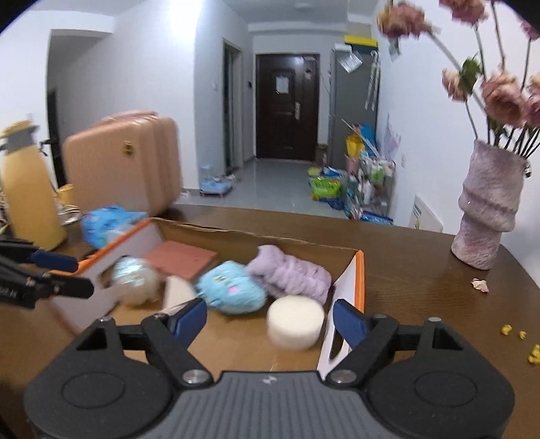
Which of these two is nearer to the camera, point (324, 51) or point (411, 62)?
point (411, 62)

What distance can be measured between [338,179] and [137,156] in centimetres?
243.8

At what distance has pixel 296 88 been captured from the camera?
12.650 ft

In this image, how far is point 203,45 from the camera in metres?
2.137

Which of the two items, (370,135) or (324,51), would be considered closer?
(370,135)

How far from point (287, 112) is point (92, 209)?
431.9 centimetres

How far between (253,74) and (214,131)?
1946mm

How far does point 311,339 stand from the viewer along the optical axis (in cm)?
24.6

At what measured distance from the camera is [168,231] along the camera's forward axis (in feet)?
1.252

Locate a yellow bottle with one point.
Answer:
(28,189)

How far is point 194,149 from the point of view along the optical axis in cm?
258.4

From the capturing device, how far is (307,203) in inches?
105.68

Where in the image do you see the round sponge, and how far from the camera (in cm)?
(296, 323), 24.9 cm

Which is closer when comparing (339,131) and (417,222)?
(417,222)

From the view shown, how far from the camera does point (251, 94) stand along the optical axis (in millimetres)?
3945

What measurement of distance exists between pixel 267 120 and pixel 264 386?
4789mm

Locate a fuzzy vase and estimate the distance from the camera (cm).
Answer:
(485, 210), 32.5 cm

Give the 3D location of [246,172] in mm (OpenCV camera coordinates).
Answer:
(-377, -1098, 3786)

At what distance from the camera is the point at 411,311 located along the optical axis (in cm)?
29.8

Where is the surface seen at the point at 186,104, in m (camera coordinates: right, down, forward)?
(-0.917, -1.514, 2.320)
